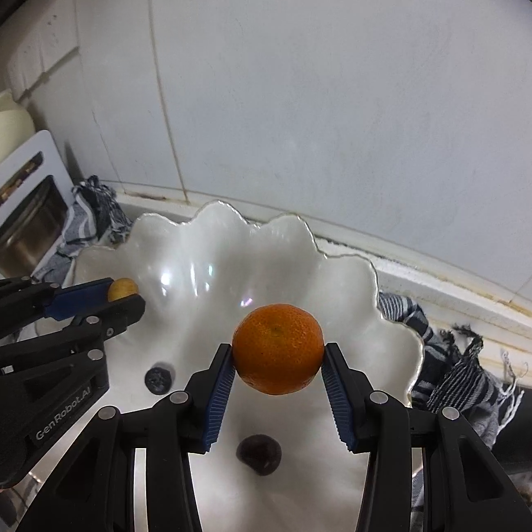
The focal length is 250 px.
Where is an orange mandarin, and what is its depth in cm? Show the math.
Pixel: (278, 348)
Opposite edges: (233, 355), (324, 343)
Apparent size = sqrt((324 - 233)^2 + (355 - 343)^2) = 92 px
Physical size: about 4.2 cm
Depth = focal length * physical size / apparent size = 250 * 4.2 / 92 = 11.4 cm
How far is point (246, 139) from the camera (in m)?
0.17
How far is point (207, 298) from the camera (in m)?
0.21
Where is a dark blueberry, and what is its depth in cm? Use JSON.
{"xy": [158, 379], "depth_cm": 16.6}
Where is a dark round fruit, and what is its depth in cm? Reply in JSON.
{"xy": [259, 454], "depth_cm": 13.2}
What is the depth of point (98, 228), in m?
0.25
